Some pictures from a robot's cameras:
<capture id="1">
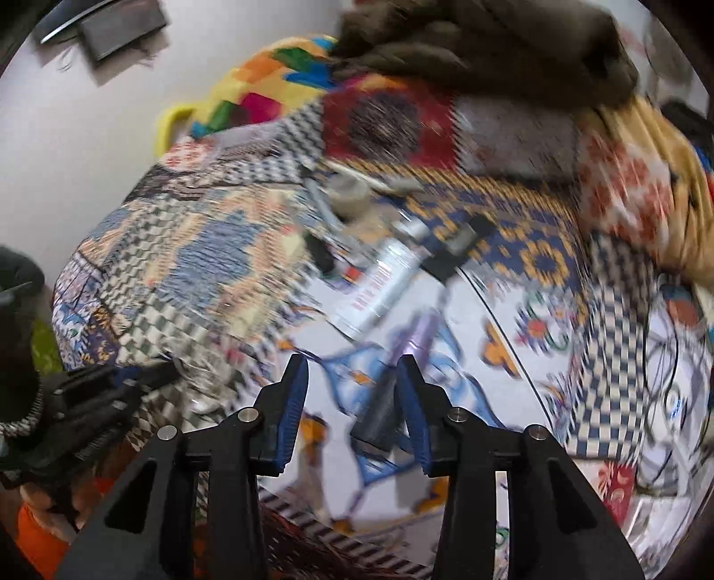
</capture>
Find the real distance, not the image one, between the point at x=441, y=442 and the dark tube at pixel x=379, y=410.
9.1 cm.
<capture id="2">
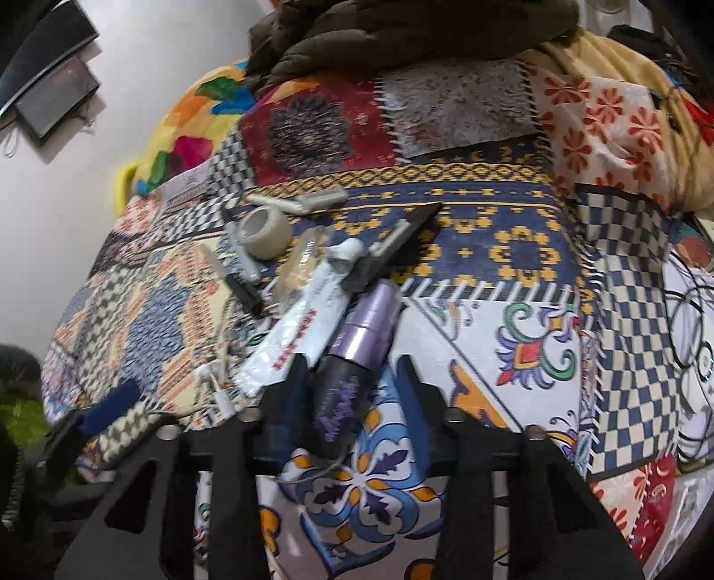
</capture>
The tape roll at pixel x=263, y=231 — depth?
17.9 cm.
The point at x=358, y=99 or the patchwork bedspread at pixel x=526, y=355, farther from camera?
The point at x=358, y=99.
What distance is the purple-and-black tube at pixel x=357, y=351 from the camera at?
12.2 cm.
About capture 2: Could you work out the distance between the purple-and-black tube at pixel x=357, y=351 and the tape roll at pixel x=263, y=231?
10.9 cm.
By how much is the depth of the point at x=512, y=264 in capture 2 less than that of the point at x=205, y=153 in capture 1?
42.4 cm.
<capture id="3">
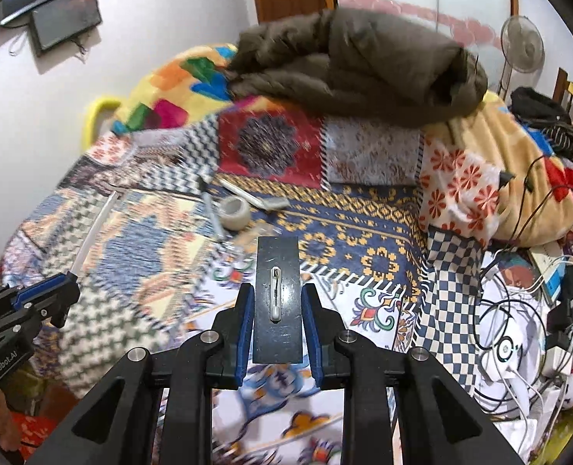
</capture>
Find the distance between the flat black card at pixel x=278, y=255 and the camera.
13.7 cm.
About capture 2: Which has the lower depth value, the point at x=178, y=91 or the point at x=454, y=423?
The point at x=454, y=423.
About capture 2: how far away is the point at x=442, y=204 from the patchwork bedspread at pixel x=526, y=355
10.7 cm.
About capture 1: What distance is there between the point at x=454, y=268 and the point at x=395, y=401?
10.4 cm.
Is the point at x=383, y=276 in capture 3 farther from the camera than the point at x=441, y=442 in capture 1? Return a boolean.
True
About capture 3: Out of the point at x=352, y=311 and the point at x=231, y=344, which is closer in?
The point at x=231, y=344.
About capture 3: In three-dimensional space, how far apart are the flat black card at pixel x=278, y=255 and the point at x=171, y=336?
16.2 cm.
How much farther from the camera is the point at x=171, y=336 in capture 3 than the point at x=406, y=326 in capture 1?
2.9 cm.
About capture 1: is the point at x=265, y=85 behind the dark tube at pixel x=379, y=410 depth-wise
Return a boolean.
True
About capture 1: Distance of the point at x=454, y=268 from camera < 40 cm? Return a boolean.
True
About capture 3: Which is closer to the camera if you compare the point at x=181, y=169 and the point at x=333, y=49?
The point at x=333, y=49.
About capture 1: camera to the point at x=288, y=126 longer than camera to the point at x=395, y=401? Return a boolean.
True
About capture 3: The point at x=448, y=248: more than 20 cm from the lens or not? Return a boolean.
True
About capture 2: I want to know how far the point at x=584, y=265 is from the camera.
14.9 cm.
